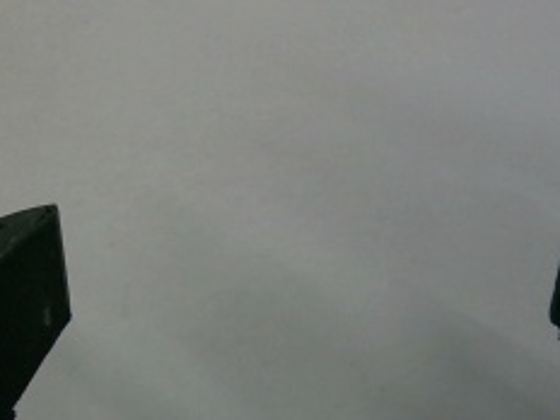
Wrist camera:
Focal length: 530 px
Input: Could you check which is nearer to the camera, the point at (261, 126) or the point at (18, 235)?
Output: The point at (18, 235).
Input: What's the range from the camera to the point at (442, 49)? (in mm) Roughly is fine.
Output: Approx. 172 mm.
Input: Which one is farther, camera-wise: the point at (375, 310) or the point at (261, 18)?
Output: The point at (261, 18).
